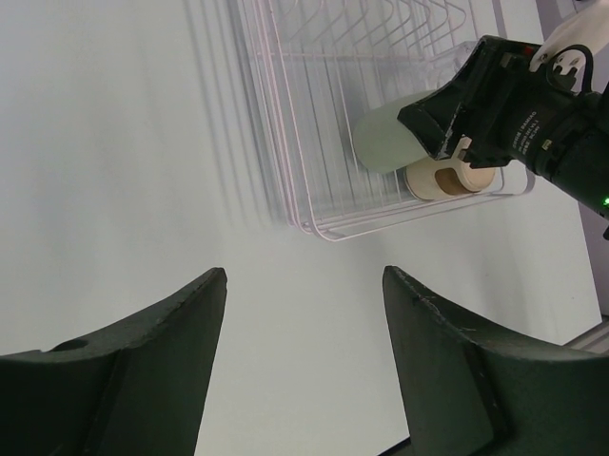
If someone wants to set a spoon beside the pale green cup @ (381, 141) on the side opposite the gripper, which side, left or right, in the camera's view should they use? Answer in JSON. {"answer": "right"}
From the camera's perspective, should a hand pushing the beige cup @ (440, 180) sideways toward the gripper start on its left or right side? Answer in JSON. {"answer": "right"}
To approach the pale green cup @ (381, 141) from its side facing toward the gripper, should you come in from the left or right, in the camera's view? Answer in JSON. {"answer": "left"}
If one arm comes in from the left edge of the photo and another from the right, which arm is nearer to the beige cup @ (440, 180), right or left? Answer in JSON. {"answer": "right"}
